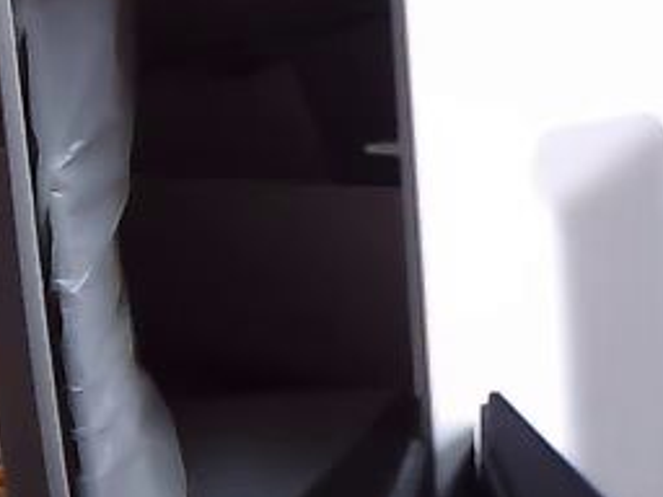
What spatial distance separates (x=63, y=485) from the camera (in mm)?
262

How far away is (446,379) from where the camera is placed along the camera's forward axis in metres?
0.116

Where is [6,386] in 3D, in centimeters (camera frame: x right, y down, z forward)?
(-7.8, 3.3, 29.4)

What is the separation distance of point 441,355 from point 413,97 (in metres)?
0.025

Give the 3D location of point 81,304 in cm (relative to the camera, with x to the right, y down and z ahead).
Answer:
(-5.5, 1.2, 27.0)

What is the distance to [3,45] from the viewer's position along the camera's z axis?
0.828 ft

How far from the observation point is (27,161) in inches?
9.93

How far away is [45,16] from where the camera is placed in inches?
10.10

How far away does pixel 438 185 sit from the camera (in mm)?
113

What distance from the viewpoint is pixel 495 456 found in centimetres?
11.3

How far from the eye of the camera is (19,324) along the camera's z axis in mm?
290

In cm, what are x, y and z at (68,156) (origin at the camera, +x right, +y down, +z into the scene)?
(-5.8, -2.1, 26.6)

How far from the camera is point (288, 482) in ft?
1.291
